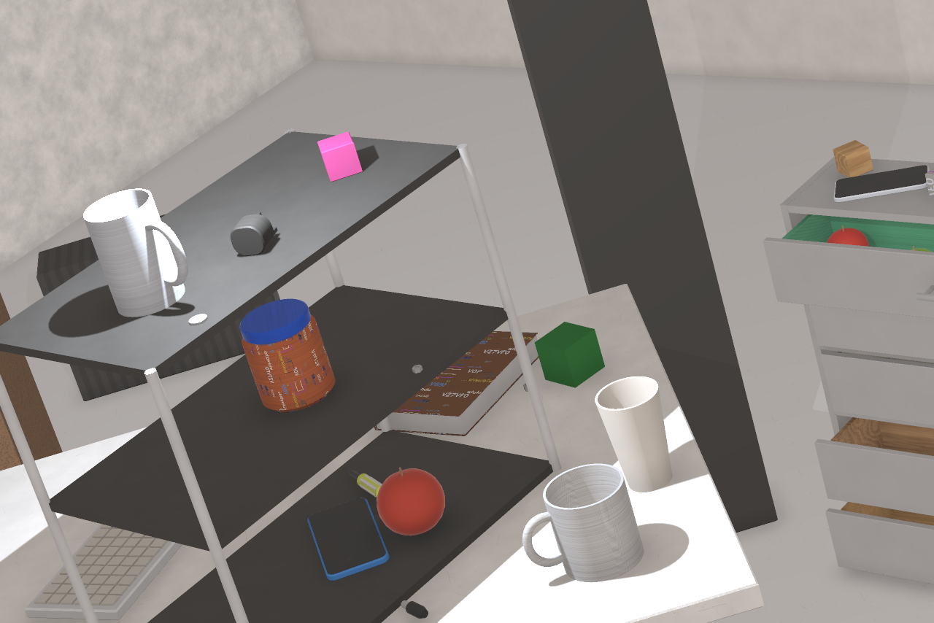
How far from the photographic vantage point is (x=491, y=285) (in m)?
5.648

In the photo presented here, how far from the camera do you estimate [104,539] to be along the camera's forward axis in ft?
9.967

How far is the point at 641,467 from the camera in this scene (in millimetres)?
2817

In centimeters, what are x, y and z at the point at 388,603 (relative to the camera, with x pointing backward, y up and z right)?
(-275.5, -31.5, -8.4)

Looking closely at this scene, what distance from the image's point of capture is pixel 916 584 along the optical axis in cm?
420.7

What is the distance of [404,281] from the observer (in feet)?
18.984

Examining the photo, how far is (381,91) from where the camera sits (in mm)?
6904

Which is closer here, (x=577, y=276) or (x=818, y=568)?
(x=818, y=568)

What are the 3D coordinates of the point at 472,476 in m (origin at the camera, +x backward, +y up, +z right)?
(-2.952, -0.190, 0.006)

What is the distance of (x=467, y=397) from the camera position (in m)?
3.086

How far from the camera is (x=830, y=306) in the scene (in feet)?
13.159

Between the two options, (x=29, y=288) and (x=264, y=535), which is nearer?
(x=264, y=535)

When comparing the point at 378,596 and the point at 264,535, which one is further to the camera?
the point at 264,535

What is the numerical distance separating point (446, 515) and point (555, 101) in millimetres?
1361

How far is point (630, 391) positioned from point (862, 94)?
131.10 inches

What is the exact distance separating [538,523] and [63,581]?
621 millimetres

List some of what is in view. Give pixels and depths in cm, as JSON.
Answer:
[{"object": "coin", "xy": [198, 319], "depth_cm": 253.6}, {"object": "plug", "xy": [415, 609], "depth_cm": 272.5}]

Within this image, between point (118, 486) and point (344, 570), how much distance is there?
0.278 meters
